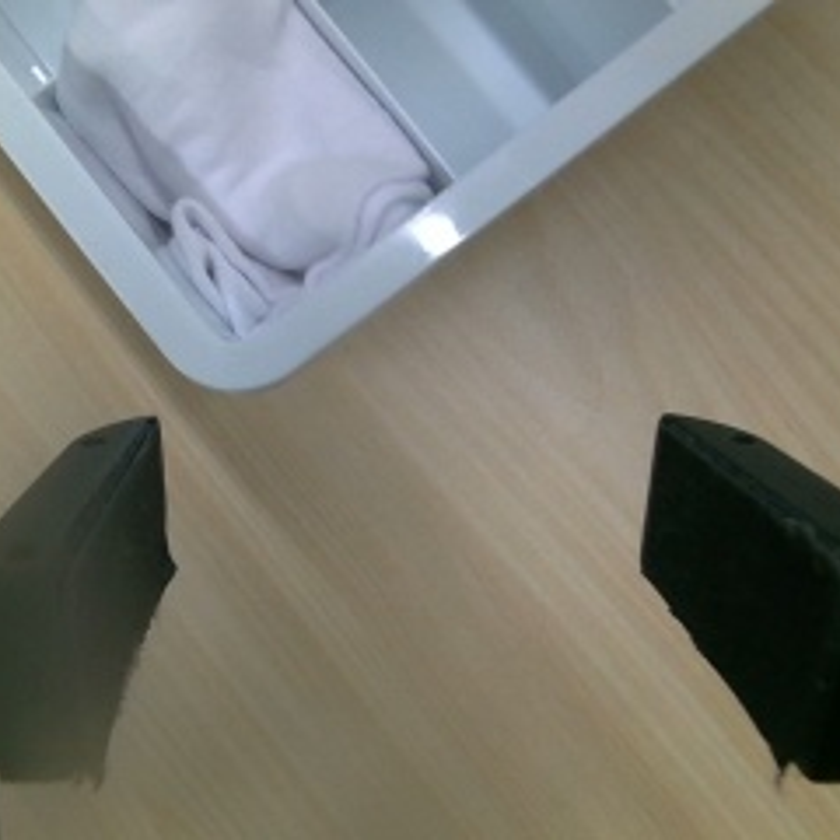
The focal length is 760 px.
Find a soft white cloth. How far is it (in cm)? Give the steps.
Position in the image: (232, 124)
Endpoints: (137, 194), (328, 46)
Apparent size = sqrt((328 - 137)^2 + (194 - 46)^2) = 242 px
Physical size: about 5.3 cm
Depth = focal length * physical size / apparent size = 760 * 5.3 / 242 = 16.6 cm
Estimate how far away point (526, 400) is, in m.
0.214
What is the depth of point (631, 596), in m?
0.214
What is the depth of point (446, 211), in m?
0.133
